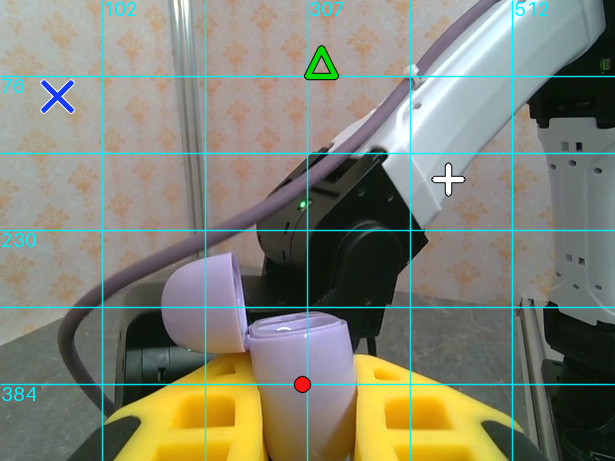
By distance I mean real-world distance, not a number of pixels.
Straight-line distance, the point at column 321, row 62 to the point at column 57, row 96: 476mm.
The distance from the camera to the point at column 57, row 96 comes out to 647mm.
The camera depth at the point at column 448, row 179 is 206mm.
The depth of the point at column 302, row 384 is 68mm.
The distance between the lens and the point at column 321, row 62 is 772mm.
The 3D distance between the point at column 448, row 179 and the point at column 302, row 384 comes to 166mm.
